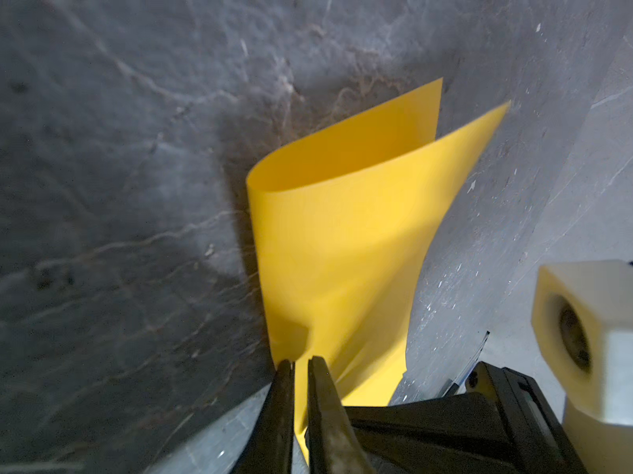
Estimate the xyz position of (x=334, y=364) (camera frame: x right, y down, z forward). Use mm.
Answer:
(8, 53, 121)

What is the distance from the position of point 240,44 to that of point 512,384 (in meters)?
0.167

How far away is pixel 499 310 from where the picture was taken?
0.666 metres

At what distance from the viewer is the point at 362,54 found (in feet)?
0.230

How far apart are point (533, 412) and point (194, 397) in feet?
0.452

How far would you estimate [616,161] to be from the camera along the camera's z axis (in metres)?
0.512

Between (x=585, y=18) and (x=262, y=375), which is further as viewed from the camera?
(x=585, y=18)

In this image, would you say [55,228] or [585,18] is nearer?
[55,228]

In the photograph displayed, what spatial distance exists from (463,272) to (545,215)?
48.6 centimetres

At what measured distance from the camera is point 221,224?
6.0 centimetres

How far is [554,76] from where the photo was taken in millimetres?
226

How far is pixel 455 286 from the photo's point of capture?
249 mm

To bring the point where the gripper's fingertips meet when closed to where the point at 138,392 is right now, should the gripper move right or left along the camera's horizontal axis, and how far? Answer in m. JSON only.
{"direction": "left", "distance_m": 0.035}

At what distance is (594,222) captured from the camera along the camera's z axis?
54.3cm

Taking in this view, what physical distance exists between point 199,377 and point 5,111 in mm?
66

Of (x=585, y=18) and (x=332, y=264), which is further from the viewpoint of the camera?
(x=585, y=18)

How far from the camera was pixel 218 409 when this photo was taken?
0.083 metres

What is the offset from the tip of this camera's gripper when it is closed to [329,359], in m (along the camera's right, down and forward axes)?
(0.012, 0.002, 0.019)

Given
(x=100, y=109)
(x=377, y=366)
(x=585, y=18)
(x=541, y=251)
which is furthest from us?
(x=541, y=251)

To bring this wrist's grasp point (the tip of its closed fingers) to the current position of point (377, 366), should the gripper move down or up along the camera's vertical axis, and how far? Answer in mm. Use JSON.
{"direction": "down", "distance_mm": 27}

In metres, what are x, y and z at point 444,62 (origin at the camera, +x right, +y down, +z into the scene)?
(0.047, -0.061, 0.099)

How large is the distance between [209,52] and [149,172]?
0.075 ft

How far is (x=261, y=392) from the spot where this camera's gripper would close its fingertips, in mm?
15

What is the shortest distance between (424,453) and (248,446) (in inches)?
3.09

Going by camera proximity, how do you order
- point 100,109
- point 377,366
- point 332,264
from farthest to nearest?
point 377,366 > point 332,264 > point 100,109

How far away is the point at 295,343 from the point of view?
0.095m

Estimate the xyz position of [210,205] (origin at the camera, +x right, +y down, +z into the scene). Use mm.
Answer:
(-23, -7, 56)
